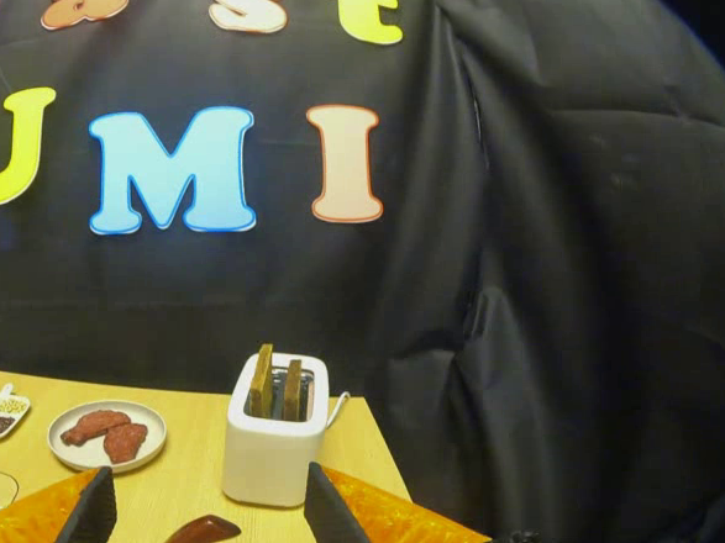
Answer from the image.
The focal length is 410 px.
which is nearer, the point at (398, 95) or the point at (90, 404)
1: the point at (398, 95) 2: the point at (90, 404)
2: the point at (90, 404)
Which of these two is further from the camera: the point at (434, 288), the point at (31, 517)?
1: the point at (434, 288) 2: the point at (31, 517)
1: the point at (434, 288)
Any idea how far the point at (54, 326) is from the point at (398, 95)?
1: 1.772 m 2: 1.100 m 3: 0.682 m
2: 1.100 m
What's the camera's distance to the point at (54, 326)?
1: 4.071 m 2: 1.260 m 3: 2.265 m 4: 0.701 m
4: 0.701 m
